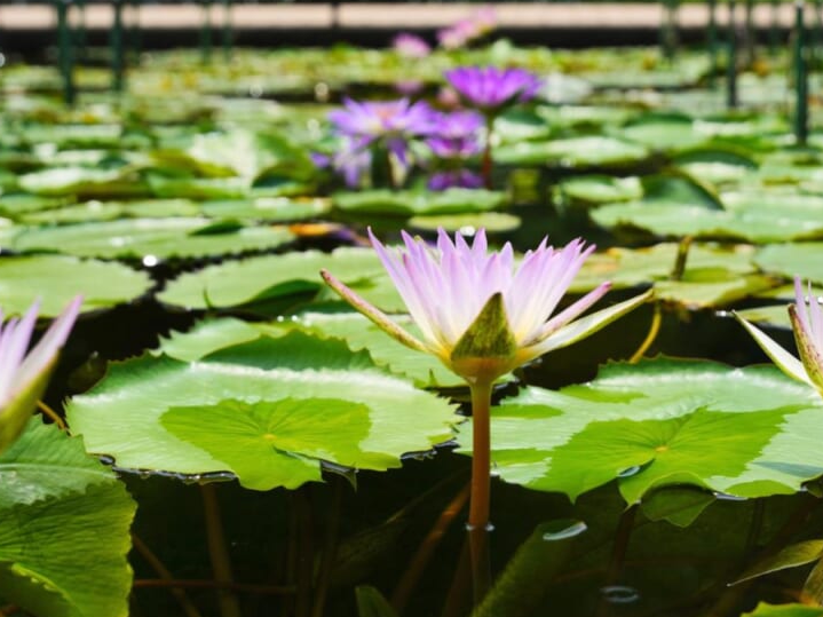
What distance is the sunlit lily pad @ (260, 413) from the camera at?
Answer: That's 1.086 m.
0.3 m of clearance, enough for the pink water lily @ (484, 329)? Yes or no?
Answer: Yes
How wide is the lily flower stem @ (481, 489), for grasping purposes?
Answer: Best guess: 0.008 m.
